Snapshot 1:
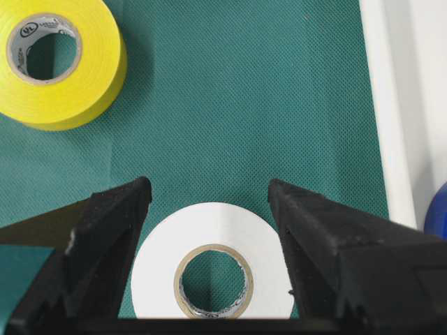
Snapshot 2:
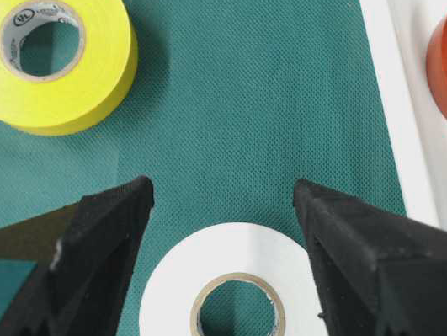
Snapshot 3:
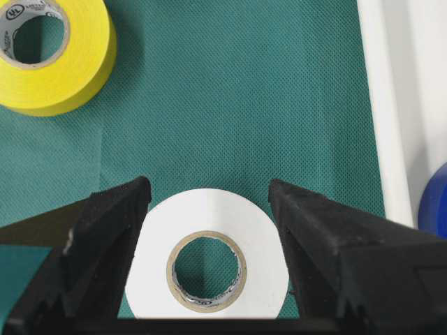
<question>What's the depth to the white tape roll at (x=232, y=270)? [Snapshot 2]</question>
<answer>21.5cm</answer>
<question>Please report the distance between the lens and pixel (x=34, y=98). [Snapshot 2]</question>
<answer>22.7cm</answer>
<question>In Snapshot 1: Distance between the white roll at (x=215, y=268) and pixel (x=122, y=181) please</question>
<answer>6.6cm</answer>
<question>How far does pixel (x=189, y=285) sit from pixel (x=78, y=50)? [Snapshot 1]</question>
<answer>12.9cm</answer>
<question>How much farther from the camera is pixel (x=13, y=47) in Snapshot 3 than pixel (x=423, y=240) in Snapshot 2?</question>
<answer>13.5cm</answer>
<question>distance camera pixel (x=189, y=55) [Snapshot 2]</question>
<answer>24.9cm</answer>
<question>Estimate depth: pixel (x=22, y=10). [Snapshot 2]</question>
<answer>23.4cm</answer>
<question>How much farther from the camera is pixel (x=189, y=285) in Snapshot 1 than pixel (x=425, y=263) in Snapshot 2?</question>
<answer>14.1cm</answer>
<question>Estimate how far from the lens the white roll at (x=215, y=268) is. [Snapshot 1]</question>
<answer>22.9cm</answer>
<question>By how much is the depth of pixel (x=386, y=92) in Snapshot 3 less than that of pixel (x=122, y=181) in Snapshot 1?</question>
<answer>4.4cm</answer>
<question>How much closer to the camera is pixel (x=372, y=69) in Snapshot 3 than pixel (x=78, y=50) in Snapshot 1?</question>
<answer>3.1cm</answer>
